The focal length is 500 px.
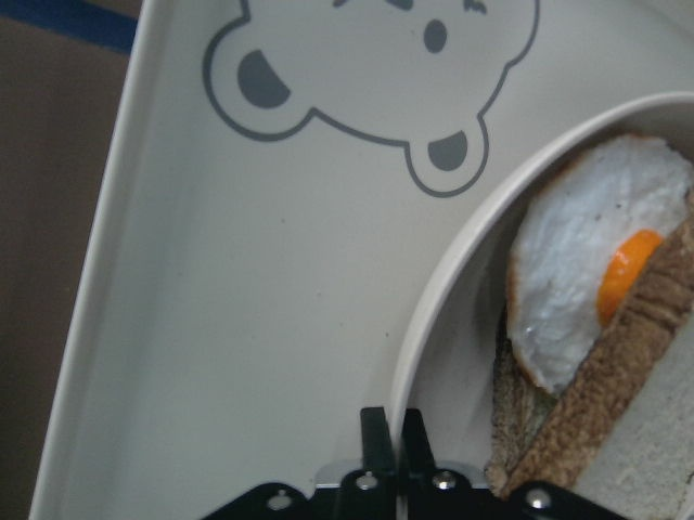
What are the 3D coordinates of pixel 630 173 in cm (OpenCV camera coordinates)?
(8.5, -2.6, 15.3)

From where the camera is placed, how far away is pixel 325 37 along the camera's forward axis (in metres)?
0.16

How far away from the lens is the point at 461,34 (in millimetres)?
180

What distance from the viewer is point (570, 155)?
0.510 feet

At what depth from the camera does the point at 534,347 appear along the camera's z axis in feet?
0.53

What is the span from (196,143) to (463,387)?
0.12 metres

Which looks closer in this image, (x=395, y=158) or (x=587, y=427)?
(x=587, y=427)

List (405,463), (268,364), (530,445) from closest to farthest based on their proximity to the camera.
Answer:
1. (405,463)
2. (530,445)
3. (268,364)

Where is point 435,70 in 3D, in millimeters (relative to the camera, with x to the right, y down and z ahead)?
(30, -67, 179)

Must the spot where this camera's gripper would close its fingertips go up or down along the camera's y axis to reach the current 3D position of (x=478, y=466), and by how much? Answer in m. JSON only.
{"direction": "down", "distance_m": 0.019}

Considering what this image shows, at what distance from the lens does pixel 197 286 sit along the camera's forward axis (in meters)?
0.16

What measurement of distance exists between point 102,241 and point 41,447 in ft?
0.22

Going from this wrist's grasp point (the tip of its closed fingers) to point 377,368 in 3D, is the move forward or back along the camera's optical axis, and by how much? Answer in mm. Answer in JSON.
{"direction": "forward", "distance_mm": 33}

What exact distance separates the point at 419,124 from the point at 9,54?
125 mm

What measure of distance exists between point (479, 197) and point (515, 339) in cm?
6.2

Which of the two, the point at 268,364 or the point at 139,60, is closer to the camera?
the point at 139,60

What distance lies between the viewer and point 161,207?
5.82 inches

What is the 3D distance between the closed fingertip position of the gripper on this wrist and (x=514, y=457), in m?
0.05

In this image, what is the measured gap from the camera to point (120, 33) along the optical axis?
140mm

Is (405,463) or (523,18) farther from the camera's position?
(523,18)

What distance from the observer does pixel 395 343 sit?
195 millimetres

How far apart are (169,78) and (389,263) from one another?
0.10m

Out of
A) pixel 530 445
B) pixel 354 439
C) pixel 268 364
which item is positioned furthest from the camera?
pixel 354 439

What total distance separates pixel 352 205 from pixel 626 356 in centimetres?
9.7

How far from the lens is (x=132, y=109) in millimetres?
143

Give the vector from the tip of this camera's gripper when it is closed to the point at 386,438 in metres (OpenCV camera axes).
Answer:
(-0.002, -0.009, -0.023)

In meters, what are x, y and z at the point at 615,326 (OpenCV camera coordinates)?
(0.077, 0.020, 0.147)
